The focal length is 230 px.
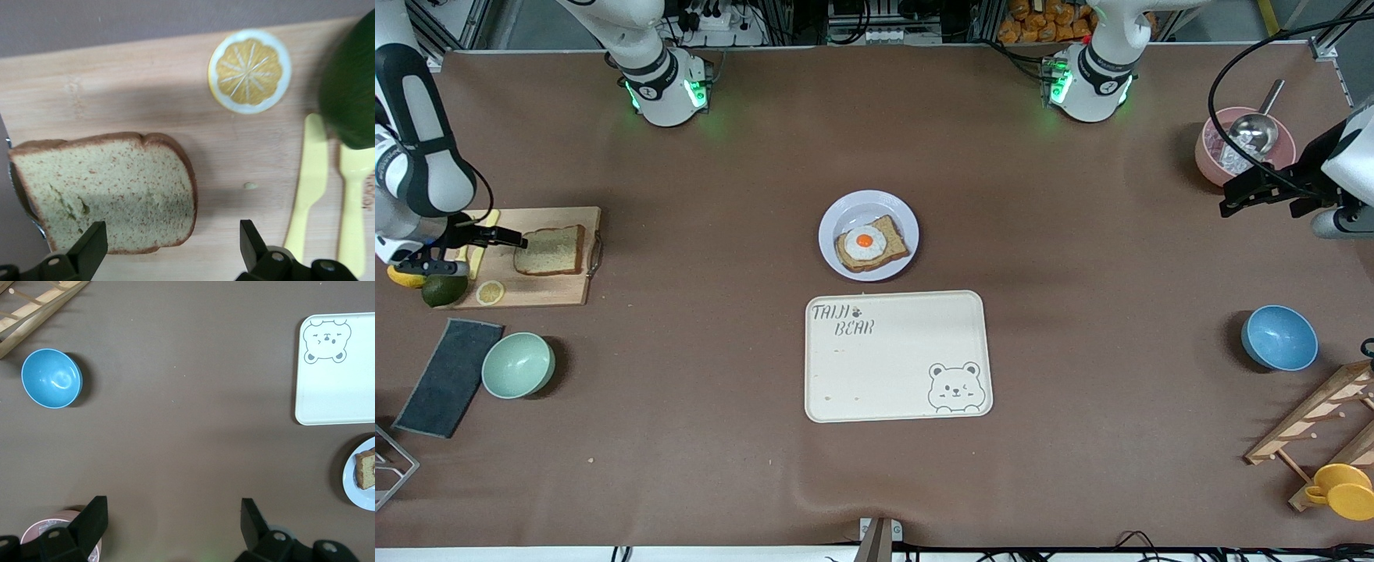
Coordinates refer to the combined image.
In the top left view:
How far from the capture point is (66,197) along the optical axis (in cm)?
19.3

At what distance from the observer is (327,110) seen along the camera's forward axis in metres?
0.138

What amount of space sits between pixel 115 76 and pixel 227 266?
203 mm

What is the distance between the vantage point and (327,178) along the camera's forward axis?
184mm

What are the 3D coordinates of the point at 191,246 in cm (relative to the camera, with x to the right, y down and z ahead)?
(0.2, 10.1, 21.8)

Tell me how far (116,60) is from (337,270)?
179mm

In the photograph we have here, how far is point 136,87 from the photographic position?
0.570 feet

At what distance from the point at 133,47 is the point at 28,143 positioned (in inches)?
4.79

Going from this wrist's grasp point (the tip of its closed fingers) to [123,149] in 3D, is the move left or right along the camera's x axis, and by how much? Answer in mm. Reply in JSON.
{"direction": "left", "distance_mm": 40}

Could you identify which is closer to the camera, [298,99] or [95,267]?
[95,267]

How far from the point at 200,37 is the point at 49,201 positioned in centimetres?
18.4

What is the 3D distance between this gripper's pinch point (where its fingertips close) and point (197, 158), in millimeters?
55

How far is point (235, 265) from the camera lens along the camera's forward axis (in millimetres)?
219

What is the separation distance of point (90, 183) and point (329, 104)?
0.602 ft

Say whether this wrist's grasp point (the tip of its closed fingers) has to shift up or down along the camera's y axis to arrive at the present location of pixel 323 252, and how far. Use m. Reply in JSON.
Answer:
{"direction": "down", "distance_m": 0.043}

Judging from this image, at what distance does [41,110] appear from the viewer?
7.27 inches

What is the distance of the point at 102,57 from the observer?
0.554 ft

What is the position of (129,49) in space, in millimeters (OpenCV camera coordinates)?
(-44, -68, 166)

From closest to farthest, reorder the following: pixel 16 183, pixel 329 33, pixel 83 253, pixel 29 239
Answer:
pixel 83 253 < pixel 329 33 < pixel 16 183 < pixel 29 239

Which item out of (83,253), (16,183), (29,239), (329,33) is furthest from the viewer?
(29,239)

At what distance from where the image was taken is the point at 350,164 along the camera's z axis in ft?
0.562

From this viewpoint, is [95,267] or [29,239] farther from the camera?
[29,239]

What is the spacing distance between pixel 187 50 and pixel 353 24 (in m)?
0.113

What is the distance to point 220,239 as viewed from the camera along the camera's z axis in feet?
0.697

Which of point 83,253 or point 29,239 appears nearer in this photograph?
point 83,253

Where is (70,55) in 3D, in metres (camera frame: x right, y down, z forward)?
(-0.089, -0.065, 0.170)

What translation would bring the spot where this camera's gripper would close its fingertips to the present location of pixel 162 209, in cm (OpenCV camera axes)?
(-1.1, -0.2, 2.7)
